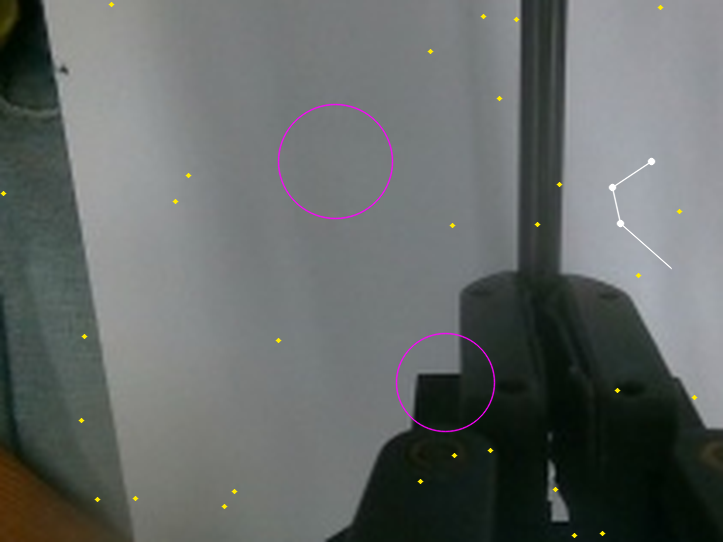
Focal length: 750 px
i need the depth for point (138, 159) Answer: 6.8 in
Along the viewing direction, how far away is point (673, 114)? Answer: 5.5 in
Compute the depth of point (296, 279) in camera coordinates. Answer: 6.5 in
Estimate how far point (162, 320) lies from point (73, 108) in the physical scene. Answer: 2.0 in
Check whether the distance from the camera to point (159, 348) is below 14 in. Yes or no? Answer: yes
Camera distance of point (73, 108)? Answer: 6.9 in
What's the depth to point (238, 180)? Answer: 6.6 in
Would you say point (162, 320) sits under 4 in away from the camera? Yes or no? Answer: no
